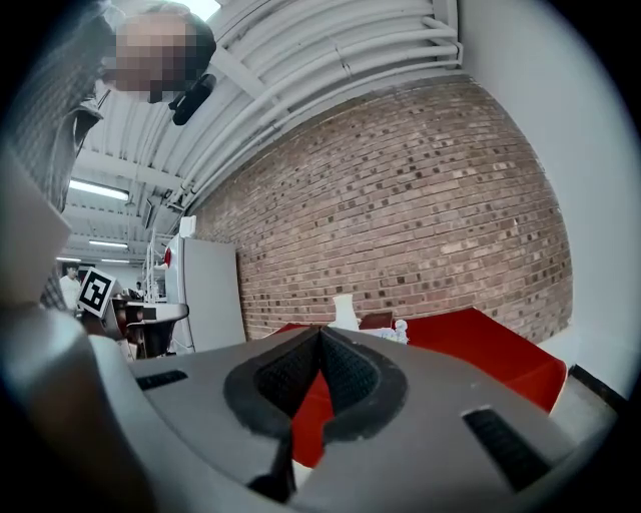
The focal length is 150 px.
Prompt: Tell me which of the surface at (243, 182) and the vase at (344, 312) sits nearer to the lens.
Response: The nearer one is the vase at (344, 312).

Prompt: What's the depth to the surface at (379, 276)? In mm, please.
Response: The camera is 842 millimetres from the surface at (379, 276).

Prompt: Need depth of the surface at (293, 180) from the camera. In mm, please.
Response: That's 1164 millimetres.

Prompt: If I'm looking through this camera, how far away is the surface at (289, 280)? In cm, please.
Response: I'd say 111.9 centimetres.

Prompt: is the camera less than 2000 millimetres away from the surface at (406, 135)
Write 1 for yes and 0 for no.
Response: 1

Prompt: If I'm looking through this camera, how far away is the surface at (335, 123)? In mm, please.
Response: Its depth is about 1030 millimetres.

